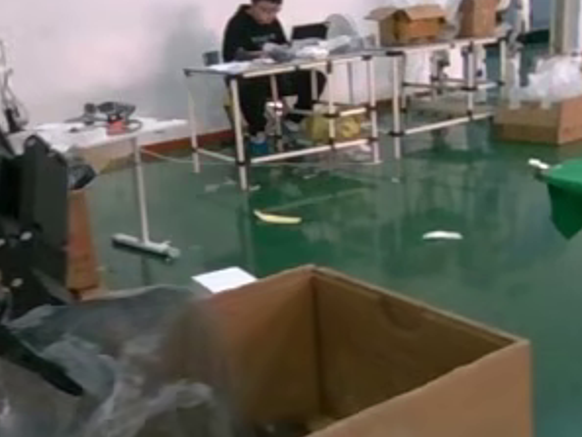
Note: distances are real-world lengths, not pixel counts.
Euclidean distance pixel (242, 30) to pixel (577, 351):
10ft
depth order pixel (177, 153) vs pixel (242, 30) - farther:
pixel (177, 153)
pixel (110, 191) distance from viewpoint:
15ft
